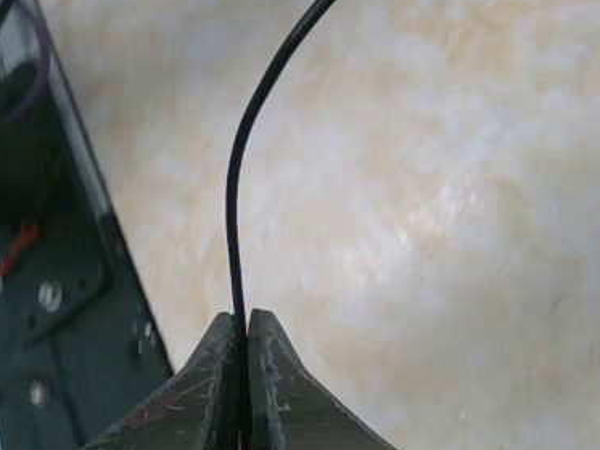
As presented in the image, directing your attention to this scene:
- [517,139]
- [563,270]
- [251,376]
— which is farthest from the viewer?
[517,139]

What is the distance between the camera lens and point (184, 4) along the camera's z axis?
0.428m

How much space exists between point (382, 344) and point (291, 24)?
0.606 feet

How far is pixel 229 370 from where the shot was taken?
10.8 centimetres

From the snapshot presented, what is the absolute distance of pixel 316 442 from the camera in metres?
0.079

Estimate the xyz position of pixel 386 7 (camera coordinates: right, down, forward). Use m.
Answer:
(0.044, -0.110, 0.356)

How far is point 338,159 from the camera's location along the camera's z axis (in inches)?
13.40

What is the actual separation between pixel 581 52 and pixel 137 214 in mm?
240

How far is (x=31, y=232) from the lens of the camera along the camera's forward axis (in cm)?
40.5

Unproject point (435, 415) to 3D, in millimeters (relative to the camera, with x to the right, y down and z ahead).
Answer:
(54, 76, 281)

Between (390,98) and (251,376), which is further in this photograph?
(390,98)

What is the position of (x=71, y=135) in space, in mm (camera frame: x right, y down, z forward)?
(-145, -57, 435)

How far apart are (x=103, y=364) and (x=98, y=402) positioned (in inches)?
0.80

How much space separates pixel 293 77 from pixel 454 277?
0.142 metres

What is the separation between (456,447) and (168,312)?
0.526 ft

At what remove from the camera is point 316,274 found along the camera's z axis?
0.326 meters

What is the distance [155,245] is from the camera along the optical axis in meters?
0.377

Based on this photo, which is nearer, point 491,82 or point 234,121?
point 491,82

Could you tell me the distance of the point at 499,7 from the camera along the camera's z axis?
32.6 centimetres

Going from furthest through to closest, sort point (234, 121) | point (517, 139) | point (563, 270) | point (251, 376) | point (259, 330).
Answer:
point (234, 121) > point (517, 139) > point (563, 270) > point (259, 330) > point (251, 376)

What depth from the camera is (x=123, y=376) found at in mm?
356

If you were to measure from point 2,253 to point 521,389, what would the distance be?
0.307 m

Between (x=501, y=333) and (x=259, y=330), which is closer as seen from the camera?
(x=259, y=330)
